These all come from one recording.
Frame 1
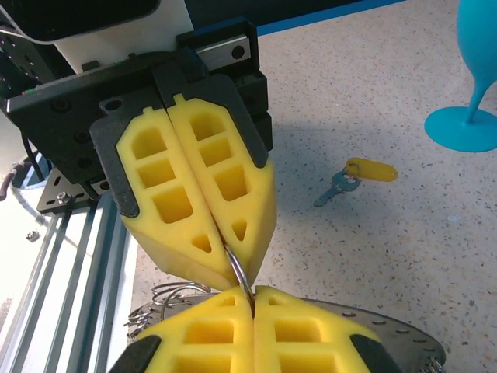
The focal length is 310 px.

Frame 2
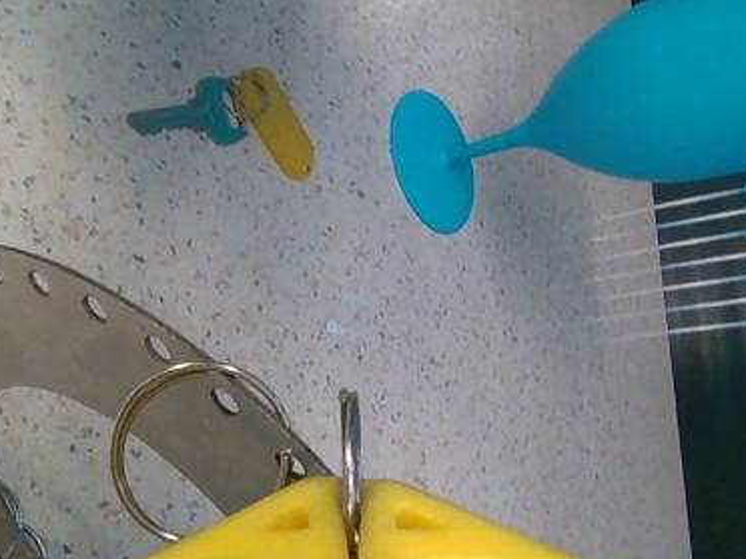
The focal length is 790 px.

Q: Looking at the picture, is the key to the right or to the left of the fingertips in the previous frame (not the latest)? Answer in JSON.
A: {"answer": "right"}
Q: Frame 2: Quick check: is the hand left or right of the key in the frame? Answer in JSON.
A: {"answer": "right"}
